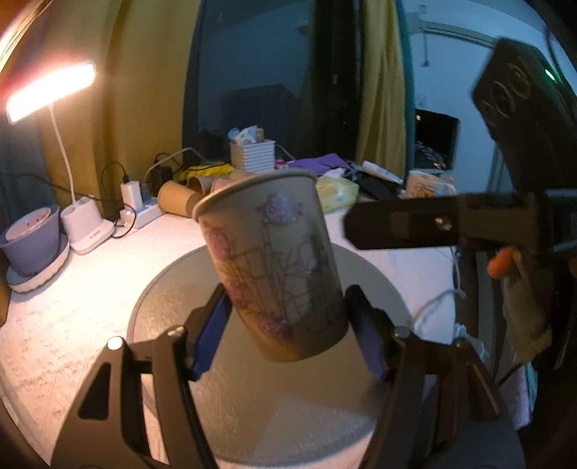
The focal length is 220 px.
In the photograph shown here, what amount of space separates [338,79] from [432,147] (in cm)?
102.4

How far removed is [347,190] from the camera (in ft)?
1.45

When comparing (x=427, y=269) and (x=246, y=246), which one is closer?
(x=246, y=246)

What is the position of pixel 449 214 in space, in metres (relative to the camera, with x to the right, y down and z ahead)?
(0.055, -0.007, 0.061)

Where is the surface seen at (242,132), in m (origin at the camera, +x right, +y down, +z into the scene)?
(-0.116, -0.263, 0.522)

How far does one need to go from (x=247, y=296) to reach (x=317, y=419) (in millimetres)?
121

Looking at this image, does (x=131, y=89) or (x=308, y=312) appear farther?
(x=131, y=89)

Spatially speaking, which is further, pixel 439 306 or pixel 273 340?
pixel 439 306

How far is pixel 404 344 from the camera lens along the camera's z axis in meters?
0.07

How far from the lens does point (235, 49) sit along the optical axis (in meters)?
0.52

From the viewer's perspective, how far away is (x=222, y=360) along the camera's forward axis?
16.4 centimetres

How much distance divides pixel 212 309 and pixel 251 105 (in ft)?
2.56

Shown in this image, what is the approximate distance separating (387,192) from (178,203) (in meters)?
0.48

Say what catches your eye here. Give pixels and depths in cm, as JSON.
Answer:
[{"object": "round mat", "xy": [173, 289], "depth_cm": 23.6}]

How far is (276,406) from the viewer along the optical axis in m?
0.13

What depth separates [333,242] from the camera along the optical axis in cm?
34.7

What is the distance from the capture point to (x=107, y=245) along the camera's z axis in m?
0.30

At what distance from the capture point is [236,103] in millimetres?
621
